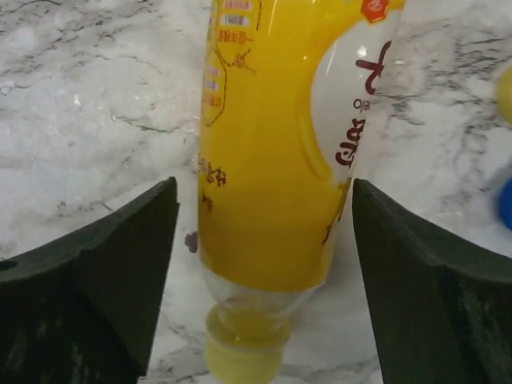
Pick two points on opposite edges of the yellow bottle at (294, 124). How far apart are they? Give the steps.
True size ~ 4.8 cm
Edge pixels: (203, 97), (357, 143)
Size in pixels = sqrt((357 - 203)**2 + (143 - 97)**2) = 161 px
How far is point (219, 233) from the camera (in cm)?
12.5
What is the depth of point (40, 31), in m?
0.175
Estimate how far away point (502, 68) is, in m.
0.166
